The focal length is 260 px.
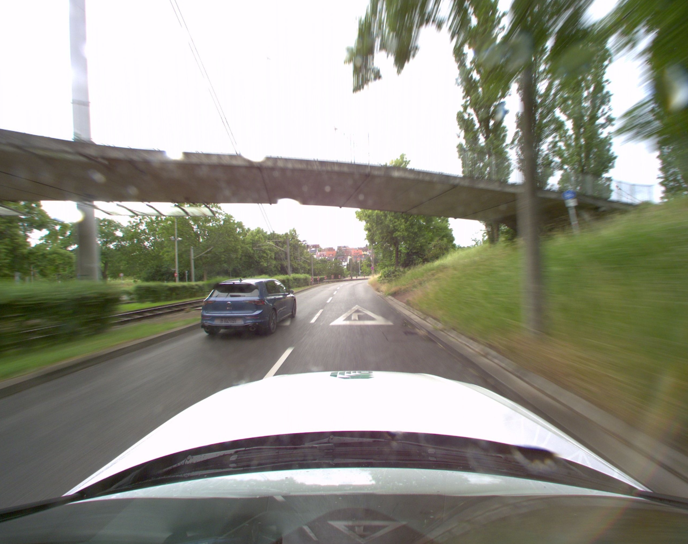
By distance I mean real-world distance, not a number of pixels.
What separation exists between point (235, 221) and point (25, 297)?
2030 inches

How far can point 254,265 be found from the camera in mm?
57169

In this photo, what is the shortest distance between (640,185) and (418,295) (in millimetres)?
16286

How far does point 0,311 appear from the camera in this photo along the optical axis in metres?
5.09

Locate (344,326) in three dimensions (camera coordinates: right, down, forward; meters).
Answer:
(0.02, 1.60, 7.82)

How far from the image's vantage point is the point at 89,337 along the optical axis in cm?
690

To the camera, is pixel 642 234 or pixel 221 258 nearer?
pixel 642 234

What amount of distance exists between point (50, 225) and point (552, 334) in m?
48.9

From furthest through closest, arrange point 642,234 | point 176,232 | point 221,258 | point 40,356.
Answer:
point 221,258
point 176,232
point 642,234
point 40,356

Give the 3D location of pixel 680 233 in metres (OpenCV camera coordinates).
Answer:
(6.17, -0.70, 4.70)

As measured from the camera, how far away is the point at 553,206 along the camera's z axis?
13.5m

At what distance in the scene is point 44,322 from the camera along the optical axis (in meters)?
5.90

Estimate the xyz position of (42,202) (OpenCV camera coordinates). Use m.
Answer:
(-13.74, -3.10, 12.13)

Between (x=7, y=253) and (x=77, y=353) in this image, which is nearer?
(x=77, y=353)

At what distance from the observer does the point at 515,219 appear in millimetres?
16039

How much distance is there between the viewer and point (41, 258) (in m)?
30.6

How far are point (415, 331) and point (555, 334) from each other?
3.74 meters

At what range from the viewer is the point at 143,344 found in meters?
5.76

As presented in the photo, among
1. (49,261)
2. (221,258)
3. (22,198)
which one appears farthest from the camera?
(221,258)

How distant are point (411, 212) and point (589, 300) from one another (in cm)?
1241

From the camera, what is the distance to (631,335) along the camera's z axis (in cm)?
251

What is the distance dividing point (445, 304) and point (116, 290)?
9.22 metres

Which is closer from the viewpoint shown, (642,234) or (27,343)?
(642,234)
